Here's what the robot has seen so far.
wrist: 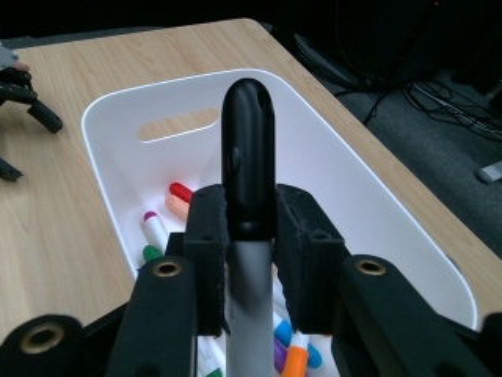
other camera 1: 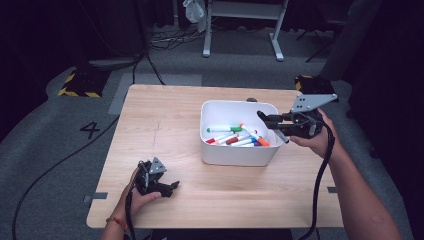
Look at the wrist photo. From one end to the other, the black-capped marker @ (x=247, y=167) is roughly 2 in.
